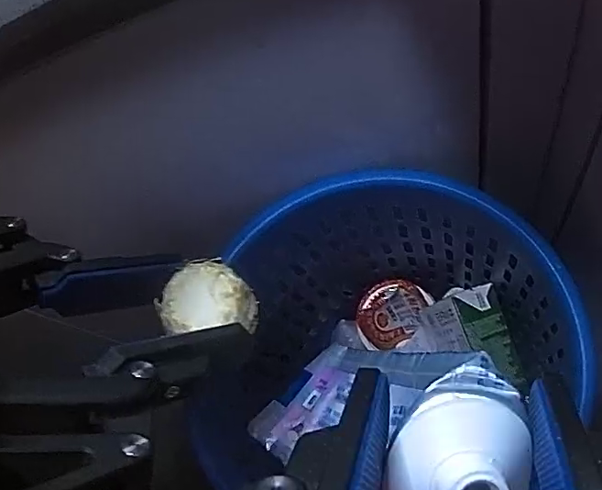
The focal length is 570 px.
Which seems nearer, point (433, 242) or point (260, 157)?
point (260, 157)

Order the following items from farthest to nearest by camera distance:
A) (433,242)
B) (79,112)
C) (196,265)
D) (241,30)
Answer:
1. (433,242)
2. (79,112)
3. (241,30)
4. (196,265)

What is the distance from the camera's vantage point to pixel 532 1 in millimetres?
240

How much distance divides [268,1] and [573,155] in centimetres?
22.6

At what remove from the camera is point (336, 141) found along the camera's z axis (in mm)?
343

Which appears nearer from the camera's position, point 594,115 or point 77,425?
point 77,425

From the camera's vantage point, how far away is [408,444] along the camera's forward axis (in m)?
0.106

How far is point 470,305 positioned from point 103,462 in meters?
0.390

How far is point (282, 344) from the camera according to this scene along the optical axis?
0.464 metres

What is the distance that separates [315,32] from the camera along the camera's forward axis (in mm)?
247

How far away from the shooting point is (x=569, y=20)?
255 millimetres

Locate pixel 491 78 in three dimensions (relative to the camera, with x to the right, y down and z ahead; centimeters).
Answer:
(10.6, -9.6, 30.1)

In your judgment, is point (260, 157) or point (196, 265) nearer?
point (196, 265)

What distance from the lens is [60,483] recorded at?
0.348 ft

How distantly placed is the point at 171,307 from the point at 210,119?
0.136 m

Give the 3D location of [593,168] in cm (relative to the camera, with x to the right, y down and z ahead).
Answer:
(17.0, -4.6, 29.9)

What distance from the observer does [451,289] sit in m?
0.474

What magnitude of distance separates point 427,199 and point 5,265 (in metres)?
0.281

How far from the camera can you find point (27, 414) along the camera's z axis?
0.125 m

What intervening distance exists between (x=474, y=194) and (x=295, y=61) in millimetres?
151

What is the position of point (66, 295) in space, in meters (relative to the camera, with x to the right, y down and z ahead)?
(-0.079, 0.016, 0.176)

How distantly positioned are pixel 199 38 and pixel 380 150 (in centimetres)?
16.4

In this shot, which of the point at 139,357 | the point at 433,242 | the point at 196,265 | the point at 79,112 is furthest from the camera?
the point at 433,242
